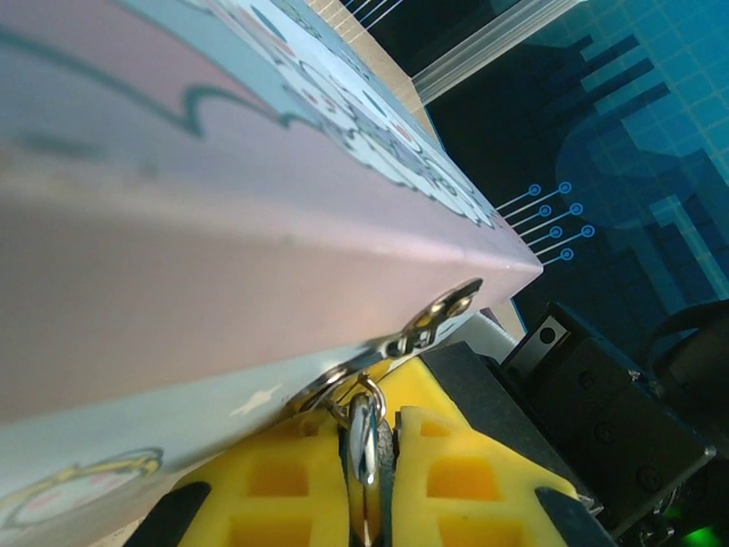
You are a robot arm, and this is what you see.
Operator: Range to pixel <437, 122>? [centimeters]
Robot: 77.9
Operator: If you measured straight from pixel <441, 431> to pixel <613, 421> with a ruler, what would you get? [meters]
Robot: 0.078
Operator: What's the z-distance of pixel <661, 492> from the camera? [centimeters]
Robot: 11.6
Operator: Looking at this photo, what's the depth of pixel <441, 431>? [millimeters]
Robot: 80
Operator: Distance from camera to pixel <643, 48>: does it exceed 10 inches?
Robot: Yes.
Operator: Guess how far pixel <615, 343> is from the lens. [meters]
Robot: 0.611
